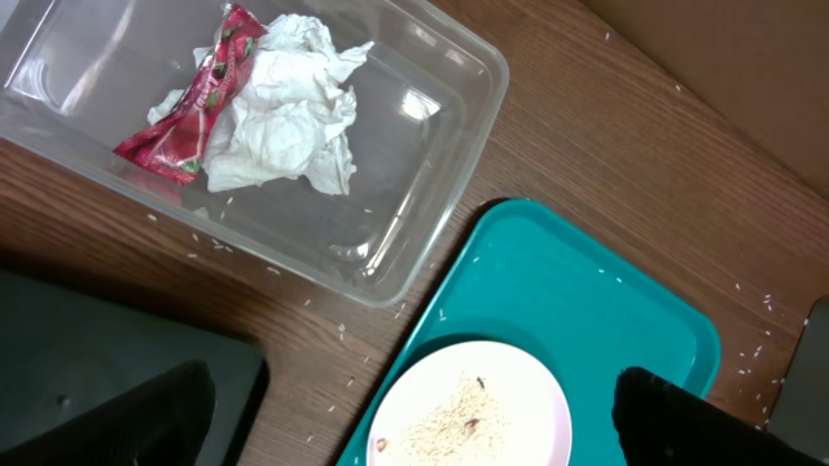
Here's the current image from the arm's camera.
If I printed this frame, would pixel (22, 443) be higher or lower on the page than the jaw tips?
Lower
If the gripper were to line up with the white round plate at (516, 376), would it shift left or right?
right
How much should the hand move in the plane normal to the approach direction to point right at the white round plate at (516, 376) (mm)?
right: 91 / down: 212
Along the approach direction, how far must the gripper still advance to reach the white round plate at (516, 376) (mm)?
216
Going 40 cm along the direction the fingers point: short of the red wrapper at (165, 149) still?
No
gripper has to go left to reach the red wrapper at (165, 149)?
Yes
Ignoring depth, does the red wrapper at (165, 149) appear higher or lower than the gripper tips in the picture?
Higher
